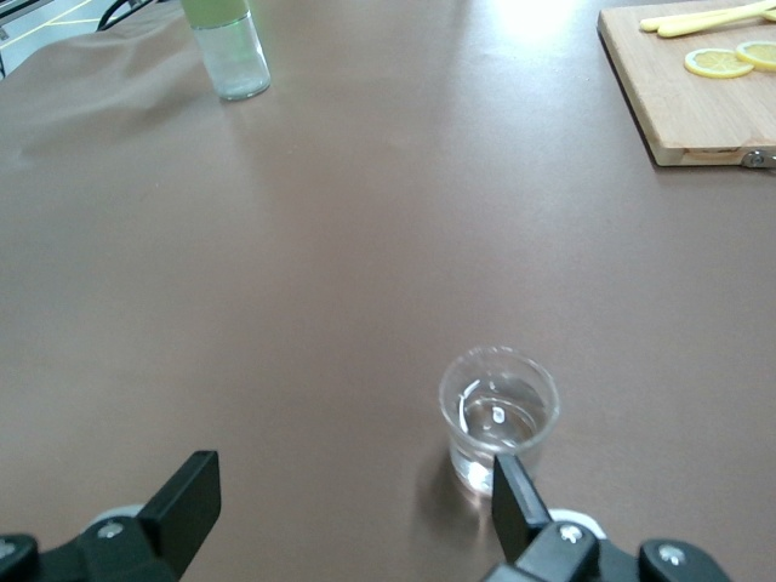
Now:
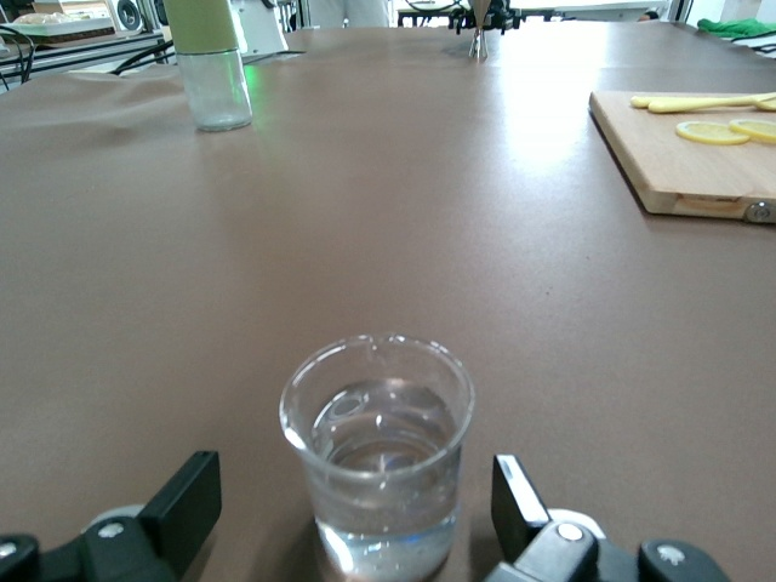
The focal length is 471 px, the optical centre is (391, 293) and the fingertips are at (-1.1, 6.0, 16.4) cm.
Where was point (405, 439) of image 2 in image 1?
[513, 409]
